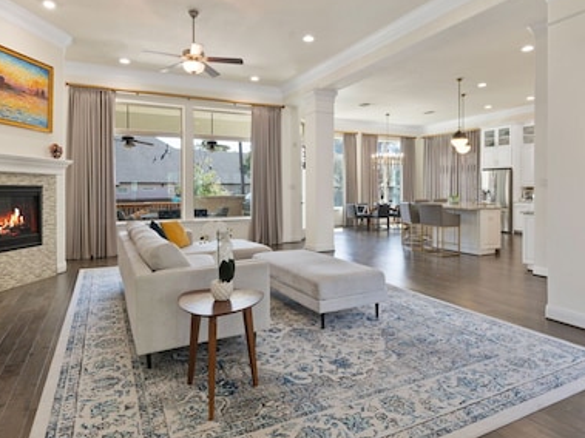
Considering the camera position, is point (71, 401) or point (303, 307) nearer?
point (71, 401)

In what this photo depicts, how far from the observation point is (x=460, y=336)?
3119mm

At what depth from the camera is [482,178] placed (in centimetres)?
1065

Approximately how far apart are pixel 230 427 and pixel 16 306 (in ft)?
10.1

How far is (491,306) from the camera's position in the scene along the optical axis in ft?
12.8

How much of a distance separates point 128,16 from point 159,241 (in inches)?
122

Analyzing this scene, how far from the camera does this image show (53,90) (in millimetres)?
4953

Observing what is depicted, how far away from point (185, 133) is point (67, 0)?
3.21 meters

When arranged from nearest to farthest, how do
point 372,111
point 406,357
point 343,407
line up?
point 343,407
point 406,357
point 372,111

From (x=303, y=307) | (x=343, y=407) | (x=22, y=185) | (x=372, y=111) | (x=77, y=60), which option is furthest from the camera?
(x=372, y=111)

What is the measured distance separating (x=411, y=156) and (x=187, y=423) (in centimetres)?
1160

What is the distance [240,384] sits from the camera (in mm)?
2385

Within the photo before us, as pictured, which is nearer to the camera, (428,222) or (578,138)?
(578,138)

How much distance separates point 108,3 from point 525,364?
16.6 feet

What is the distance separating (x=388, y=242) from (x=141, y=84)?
5.65 m

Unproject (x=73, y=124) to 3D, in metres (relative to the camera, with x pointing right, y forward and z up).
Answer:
(-3.54, 6.17, 1.56)

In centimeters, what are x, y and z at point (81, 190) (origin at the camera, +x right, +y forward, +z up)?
(-343, 629, 49)

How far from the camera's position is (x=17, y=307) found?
3850 mm

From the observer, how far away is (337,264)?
3704mm

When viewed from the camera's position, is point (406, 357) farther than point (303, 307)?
No

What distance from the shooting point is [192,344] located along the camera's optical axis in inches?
94.1

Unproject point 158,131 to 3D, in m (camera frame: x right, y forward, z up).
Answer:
(-2.48, 7.07, 1.64)

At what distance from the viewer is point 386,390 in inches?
92.0
